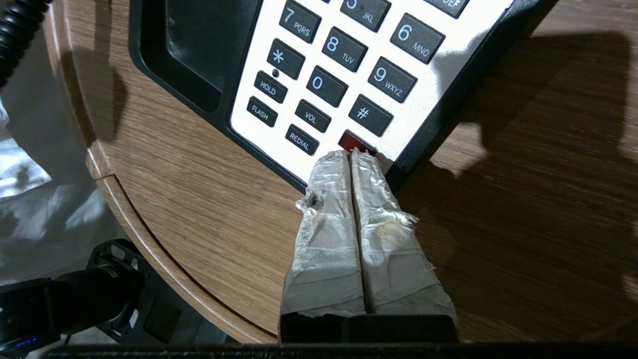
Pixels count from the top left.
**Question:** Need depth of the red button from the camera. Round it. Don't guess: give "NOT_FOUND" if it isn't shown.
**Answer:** approx. 0.12 metres

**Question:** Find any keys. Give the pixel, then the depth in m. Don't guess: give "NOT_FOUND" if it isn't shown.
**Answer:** (329, 85), 0.11 metres

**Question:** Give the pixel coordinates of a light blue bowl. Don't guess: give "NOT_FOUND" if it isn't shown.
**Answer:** NOT_FOUND

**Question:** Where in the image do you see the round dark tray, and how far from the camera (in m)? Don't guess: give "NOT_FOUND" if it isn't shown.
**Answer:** NOT_FOUND

